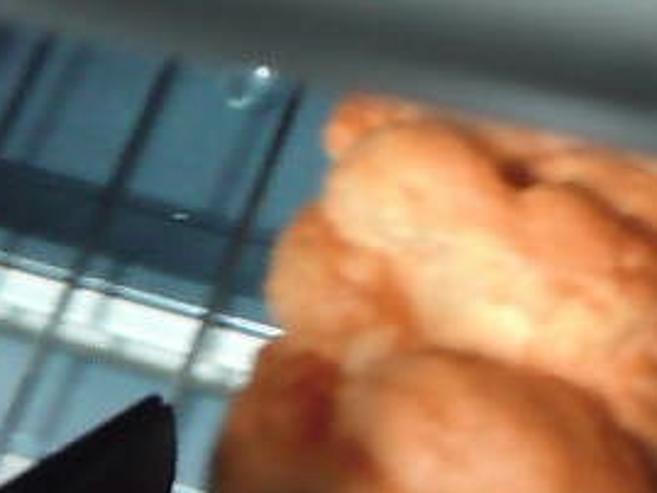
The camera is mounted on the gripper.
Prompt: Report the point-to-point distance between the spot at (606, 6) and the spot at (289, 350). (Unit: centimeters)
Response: approx. 5.5 cm

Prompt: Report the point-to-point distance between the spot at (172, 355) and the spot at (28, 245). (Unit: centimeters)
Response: approx. 3.5 cm

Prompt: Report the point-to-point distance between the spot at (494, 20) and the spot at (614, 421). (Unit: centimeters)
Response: approx. 4.4 cm

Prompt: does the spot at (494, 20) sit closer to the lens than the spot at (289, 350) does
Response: yep

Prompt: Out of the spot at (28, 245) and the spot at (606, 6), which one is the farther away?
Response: the spot at (28, 245)

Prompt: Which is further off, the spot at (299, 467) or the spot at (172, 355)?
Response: the spot at (172, 355)

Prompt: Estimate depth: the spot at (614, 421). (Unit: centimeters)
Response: approx. 11.1 cm

